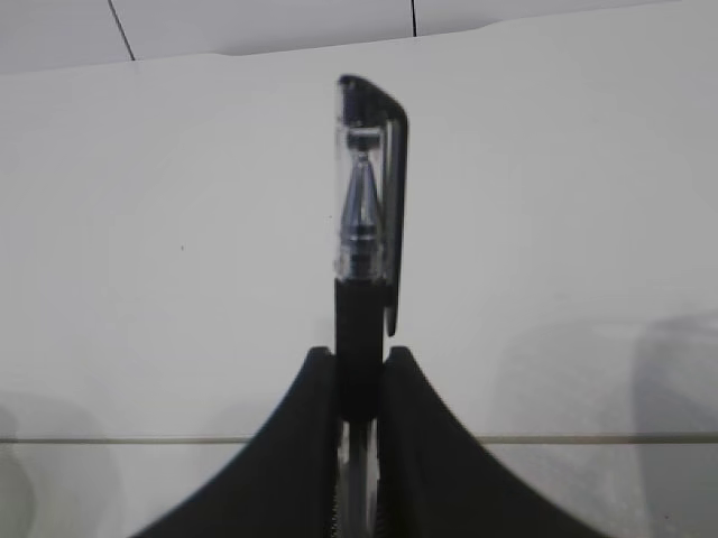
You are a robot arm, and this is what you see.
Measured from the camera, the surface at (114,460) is 297 mm away.
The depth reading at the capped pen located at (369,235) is 101 mm.
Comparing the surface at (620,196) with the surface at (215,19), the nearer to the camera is the surface at (620,196).
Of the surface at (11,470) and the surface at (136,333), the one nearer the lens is the surface at (11,470).
